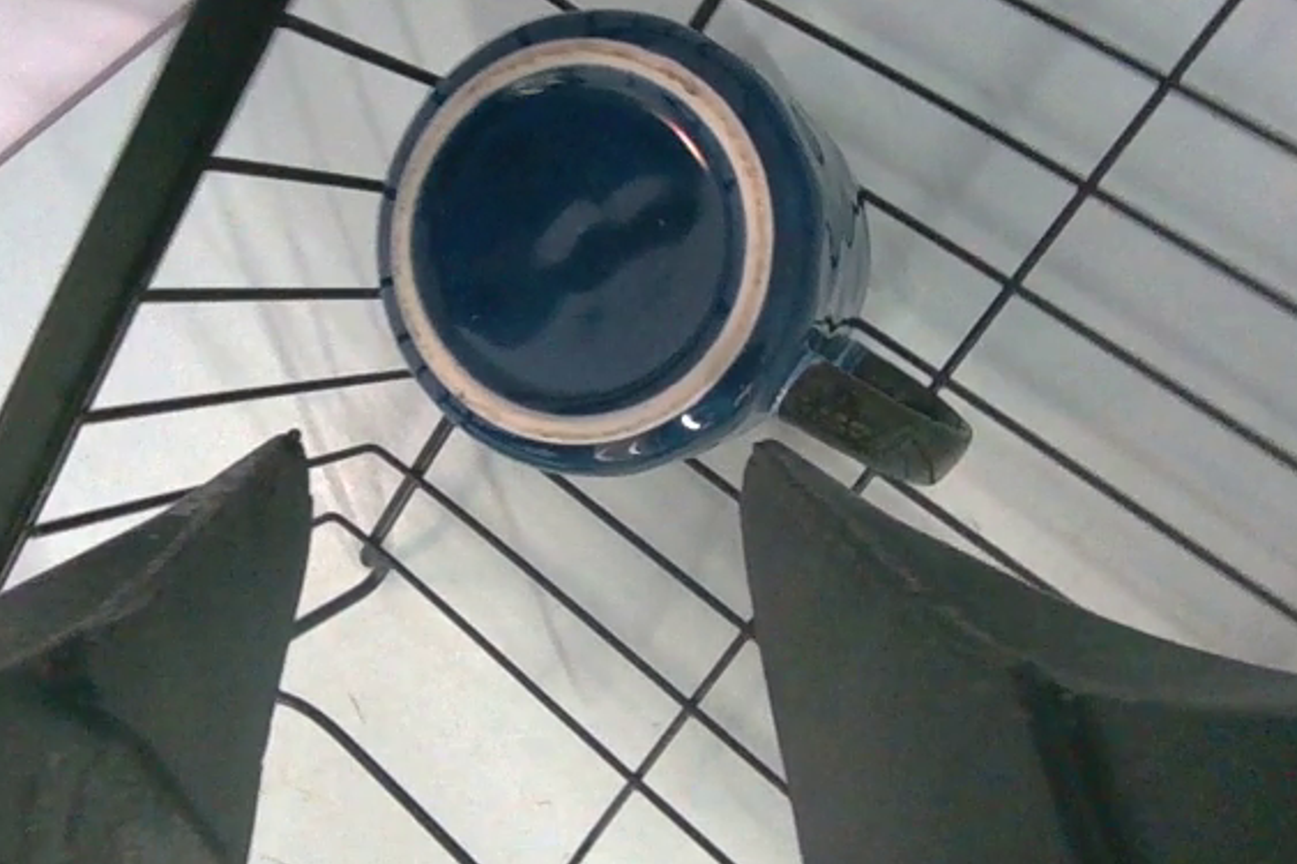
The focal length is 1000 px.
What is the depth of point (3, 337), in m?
0.381
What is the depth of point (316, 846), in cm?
33.1
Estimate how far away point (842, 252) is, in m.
0.183
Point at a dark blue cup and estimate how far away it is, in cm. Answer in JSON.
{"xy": [623, 238], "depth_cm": 17.2}
